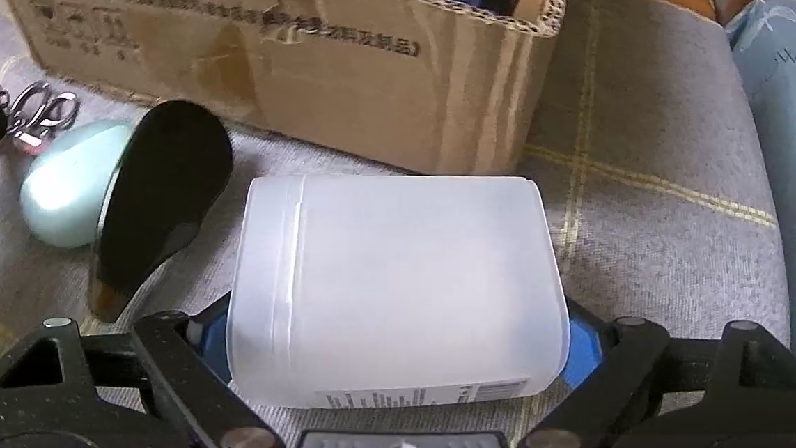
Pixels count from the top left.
(1) In the real world, how wide is the frosted white container seen at (398, 286)?
Solution: 7.2 cm or so.
(2) what depth is the frosted white container seen at (398, 286) at
Solution: Close to 10.9 cm.
